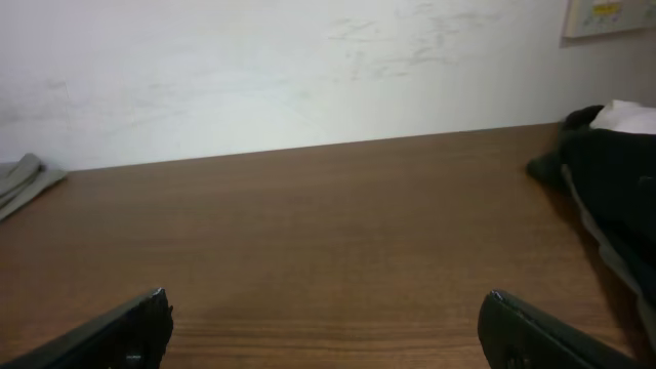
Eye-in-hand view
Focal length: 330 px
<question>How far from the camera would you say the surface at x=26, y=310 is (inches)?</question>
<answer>approximately 14.0 in</answer>
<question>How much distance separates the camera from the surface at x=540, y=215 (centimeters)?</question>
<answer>approximately 37.7 cm</answer>
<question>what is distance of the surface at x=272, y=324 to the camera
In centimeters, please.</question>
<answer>approximately 29.9 cm</answer>
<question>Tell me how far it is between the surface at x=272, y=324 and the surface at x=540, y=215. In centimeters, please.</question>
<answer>approximately 31.8 cm</answer>
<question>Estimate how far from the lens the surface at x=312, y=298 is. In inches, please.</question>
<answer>approximately 12.5 in</answer>
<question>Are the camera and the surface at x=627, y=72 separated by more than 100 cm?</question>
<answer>no</answer>
